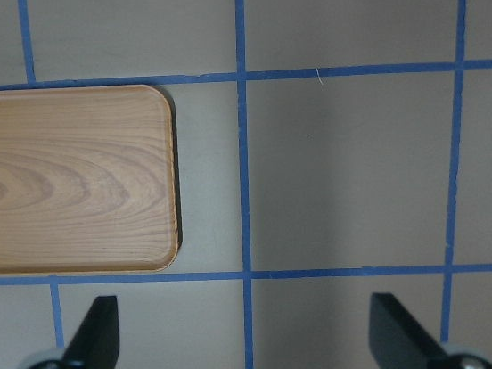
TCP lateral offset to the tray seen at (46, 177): Left 21.1 cm
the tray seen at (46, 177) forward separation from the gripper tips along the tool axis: 33.7 cm
